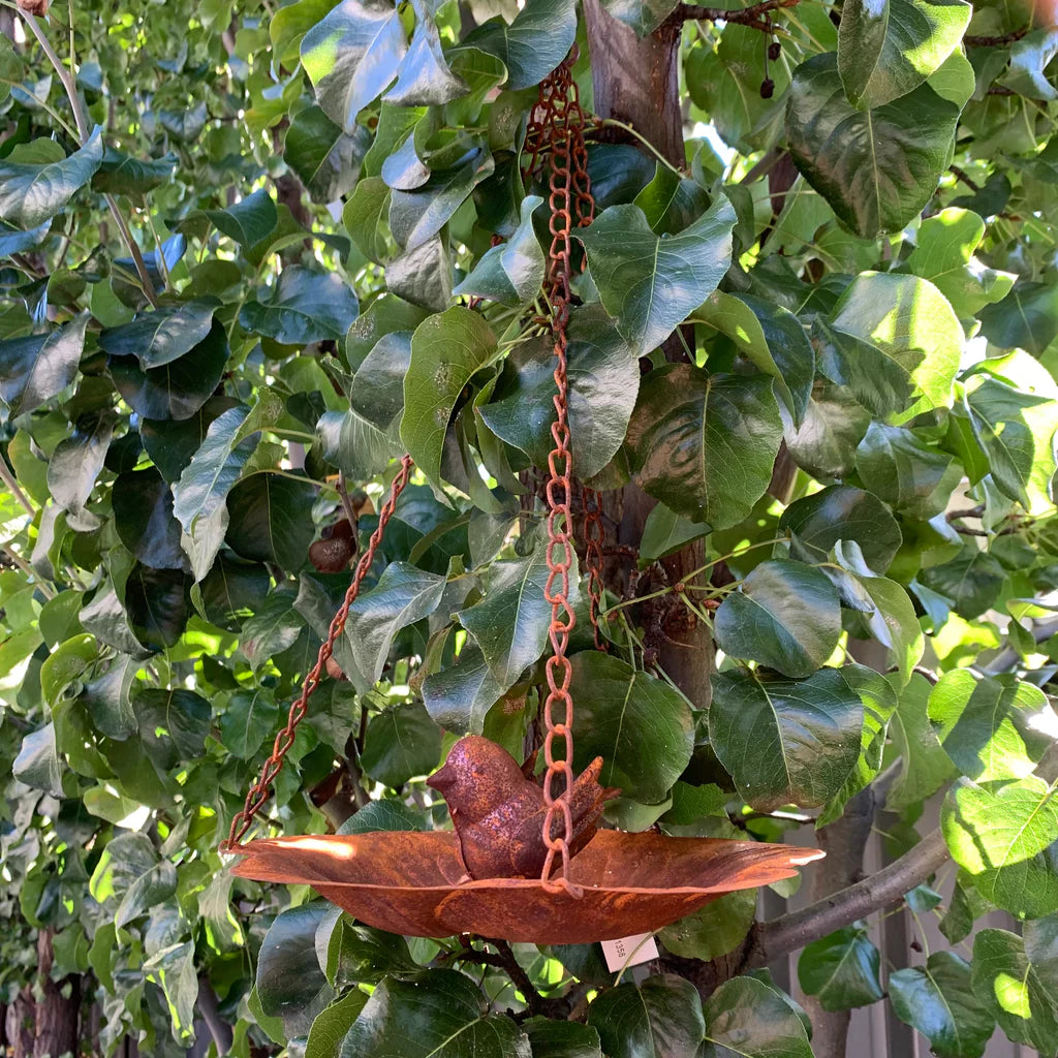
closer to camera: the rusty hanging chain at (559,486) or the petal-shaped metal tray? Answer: the petal-shaped metal tray
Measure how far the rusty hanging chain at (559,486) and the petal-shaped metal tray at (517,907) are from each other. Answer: about 18.0 cm
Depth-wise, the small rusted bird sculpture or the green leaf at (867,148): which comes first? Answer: the small rusted bird sculpture
